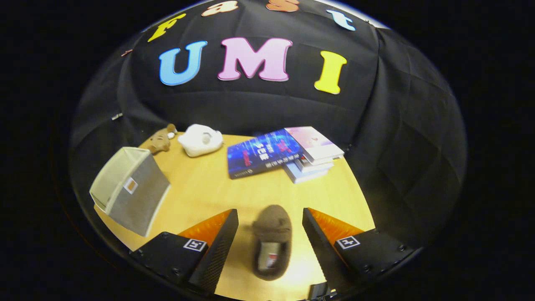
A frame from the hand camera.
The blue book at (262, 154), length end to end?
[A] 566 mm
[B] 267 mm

B

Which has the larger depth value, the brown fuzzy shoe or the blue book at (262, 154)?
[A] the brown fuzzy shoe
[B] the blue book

B

